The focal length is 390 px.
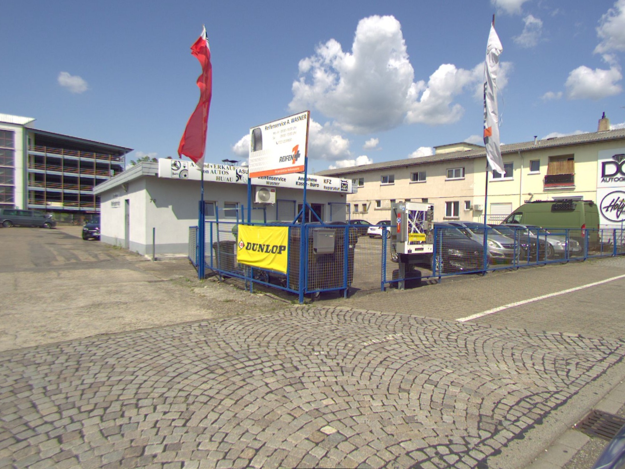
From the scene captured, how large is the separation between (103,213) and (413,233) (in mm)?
17120

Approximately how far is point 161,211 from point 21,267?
4.42m

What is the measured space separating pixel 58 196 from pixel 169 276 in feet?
285

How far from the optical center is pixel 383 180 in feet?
142

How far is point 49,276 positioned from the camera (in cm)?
1003

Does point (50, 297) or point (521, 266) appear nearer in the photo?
point (50, 297)

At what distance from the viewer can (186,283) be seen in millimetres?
9081

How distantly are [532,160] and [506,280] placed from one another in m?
25.3

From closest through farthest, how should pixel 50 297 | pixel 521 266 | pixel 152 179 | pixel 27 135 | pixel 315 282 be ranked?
pixel 315 282 < pixel 50 297 < pixel 521 266 < pixel 152 179 < pixel 27 135

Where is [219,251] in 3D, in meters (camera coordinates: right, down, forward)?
(-2.20, 0.39, 9.35)

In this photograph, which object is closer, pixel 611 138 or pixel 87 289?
pixel 87 289

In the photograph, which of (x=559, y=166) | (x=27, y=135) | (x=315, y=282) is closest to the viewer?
(x=315, y=282)

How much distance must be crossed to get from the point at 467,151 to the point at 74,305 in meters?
39.1

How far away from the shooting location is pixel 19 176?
62.8m

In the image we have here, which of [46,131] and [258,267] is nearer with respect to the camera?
[258,267]

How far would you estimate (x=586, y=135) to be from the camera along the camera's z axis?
28.3 metres

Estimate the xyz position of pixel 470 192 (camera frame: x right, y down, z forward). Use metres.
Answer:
(14.40, -3.72, 34.76)

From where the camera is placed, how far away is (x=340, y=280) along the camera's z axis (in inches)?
288

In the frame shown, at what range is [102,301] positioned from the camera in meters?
6.82

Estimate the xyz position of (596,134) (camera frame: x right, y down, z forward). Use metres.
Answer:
(20.80, -7.06, 27.49)

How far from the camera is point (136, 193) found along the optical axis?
14786 millimetres

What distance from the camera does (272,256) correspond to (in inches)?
289

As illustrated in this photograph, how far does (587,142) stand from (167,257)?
2886 cm
